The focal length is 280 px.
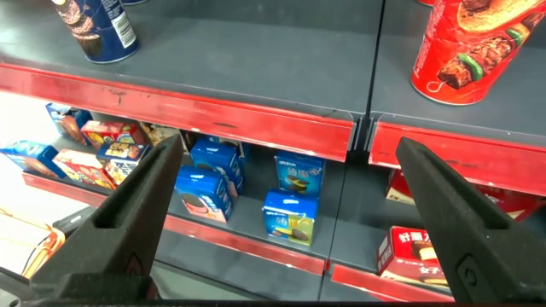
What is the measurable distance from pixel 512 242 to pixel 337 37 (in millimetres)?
310

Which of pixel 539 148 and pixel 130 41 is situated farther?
pixel 130 41

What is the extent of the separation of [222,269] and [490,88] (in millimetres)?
980

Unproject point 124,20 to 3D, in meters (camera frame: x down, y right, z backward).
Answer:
(-0.156, -0.173, -0.325)

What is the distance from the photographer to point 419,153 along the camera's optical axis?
107 millimetres

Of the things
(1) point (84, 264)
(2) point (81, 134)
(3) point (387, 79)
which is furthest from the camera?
(2) point (81, 134)

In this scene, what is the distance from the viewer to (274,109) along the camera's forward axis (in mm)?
268

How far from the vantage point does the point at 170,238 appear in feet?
3.463

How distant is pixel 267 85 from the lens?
11.36 inches

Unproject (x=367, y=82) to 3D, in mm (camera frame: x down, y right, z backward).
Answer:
(-71, 95, -278)

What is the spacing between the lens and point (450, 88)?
237mm

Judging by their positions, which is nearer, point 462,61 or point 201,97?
point 462,61

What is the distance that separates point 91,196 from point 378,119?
77.3cm

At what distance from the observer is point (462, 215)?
0.261ft

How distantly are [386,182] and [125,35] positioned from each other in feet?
2.021

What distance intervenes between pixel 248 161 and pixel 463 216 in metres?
0.680

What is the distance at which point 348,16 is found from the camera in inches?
14.15

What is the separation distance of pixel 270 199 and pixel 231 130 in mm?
269

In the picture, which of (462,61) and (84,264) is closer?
(84,264)

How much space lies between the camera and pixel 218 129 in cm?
29.8

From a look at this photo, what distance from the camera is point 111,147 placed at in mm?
637

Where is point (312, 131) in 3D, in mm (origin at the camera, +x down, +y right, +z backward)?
(-20, 38, -265)

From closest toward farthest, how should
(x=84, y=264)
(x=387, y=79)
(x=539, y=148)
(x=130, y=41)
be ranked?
(x=84, y=264), (x=539, y=148), (x=387, y=79), (x=130, y=41)
